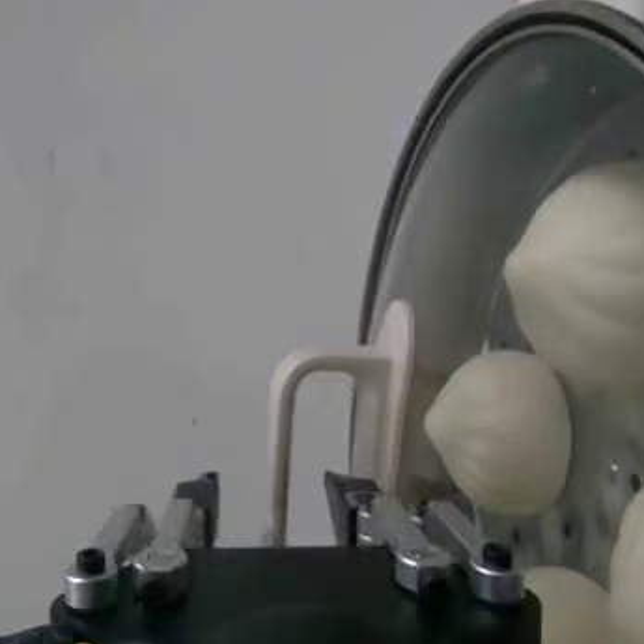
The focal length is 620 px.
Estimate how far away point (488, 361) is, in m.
0.281
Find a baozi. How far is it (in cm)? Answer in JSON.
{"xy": [616, 262], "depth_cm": 19.2}
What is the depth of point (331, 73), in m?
0.516
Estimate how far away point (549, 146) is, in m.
0.234
